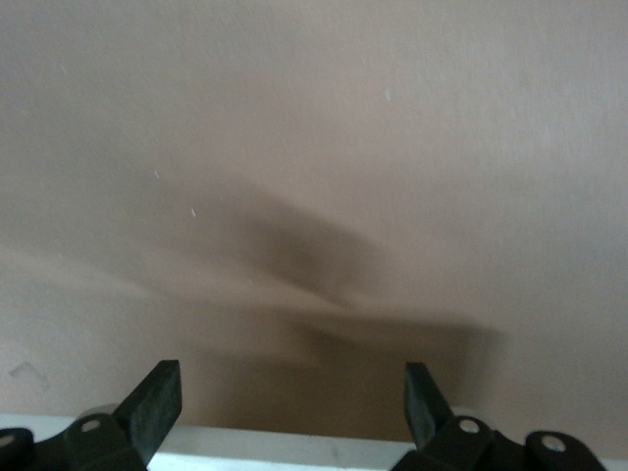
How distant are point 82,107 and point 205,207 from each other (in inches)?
2.80

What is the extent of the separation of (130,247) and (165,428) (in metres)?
0.104

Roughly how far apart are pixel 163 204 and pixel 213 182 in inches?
1.18

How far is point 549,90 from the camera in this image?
15.8cm

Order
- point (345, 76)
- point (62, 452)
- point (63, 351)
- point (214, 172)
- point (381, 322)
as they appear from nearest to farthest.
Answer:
point (62, 452)
point (345, 76)
point (214, 172)
point (381, 322)
point (63, 351)

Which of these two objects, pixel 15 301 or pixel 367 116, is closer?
pixel 367 116

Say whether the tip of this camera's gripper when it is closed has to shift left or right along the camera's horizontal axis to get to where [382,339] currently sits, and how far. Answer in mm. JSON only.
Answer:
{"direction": "right", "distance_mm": 47}

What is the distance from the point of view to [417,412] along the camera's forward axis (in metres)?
0.132

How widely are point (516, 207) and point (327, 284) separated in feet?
0.328

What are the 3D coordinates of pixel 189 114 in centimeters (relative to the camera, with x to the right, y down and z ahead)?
(-5.8, -5.7, 17.2)

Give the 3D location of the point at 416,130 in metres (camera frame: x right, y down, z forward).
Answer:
(0.044, -0.049, 0.168)

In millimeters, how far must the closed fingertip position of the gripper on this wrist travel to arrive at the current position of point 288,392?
81

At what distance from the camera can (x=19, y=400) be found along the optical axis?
0.259 m

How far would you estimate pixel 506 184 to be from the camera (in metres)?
0.175

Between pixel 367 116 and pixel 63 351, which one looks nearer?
pixel 367 116

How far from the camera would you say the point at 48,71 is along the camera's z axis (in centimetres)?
16.9

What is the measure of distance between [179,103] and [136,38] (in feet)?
0.099

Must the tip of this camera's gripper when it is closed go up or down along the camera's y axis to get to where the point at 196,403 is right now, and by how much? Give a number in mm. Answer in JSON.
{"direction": "down", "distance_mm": 45}

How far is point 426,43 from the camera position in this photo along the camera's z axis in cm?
15.4

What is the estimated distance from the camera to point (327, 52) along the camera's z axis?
0.518 feet

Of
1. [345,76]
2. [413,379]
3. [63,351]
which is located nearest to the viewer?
[413,379]

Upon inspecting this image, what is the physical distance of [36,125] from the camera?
18.0 cm

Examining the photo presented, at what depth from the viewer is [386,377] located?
226 mm

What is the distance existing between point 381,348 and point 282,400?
75mm

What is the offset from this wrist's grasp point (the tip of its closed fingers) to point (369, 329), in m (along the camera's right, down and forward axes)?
(0.040, -0.012, 0.049)

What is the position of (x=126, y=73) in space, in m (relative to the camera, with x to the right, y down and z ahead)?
(-0.085, -0.074, 0.167)

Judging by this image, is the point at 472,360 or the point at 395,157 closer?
the point at 395,157
